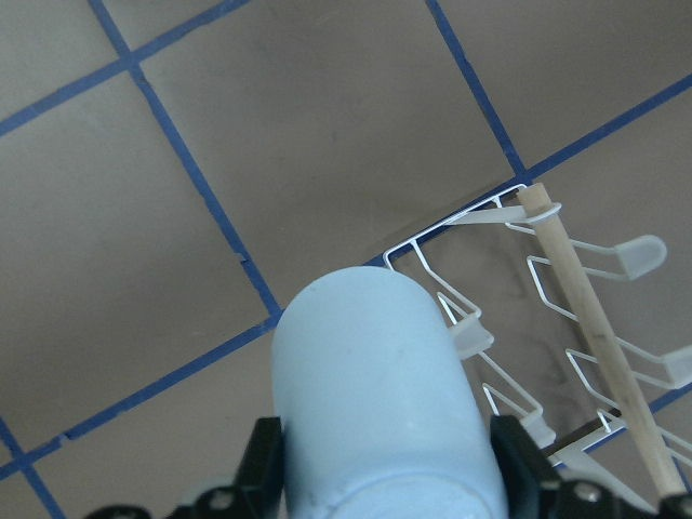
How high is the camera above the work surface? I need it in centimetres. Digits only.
41.5

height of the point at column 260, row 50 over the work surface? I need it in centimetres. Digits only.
0.0

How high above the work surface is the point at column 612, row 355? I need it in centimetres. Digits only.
14.9

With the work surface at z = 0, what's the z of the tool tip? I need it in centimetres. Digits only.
25.8

